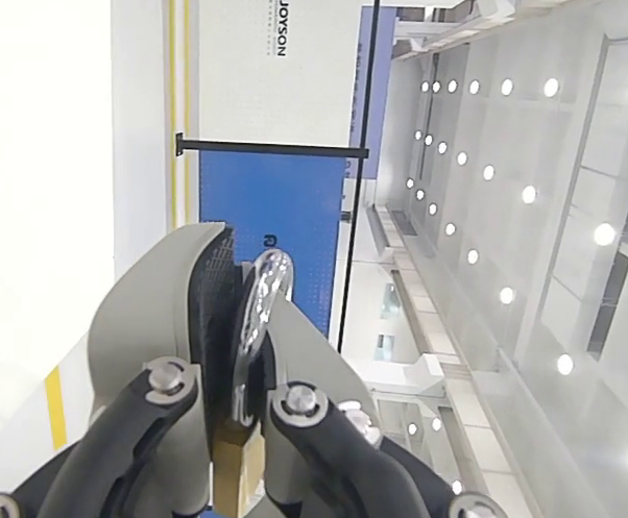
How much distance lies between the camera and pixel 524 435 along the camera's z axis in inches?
333.80

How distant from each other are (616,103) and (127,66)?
25.880 feet

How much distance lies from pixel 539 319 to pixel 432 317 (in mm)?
1796

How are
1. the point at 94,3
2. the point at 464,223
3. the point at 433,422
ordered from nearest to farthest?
the point at 94,3, the point at 433,422, the point at 464,223

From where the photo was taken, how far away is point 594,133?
828.0 cm

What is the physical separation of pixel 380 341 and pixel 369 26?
6952mm

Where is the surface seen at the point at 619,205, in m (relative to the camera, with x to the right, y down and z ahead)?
(4.392, -0.762, 7.731)

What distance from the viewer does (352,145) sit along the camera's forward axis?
9.941 ft

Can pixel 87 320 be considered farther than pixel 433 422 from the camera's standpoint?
No

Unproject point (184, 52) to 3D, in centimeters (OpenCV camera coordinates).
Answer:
(-77.0, -123.4, 293.1)

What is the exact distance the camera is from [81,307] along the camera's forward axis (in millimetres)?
558

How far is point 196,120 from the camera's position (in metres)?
3.022

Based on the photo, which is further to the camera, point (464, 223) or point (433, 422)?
point (464, 223)

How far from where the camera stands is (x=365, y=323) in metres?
9.145

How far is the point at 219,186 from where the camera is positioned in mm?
3115

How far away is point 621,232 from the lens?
772.9cm

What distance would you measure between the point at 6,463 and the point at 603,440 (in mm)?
8391

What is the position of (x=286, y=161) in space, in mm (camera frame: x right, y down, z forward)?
(-170, -595, 3069)

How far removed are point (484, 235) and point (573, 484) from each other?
14.705 ft

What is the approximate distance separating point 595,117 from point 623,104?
20.73 inches

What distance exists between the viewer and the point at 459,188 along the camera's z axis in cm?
1039.1

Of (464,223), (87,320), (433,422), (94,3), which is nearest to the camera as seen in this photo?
(94,3)
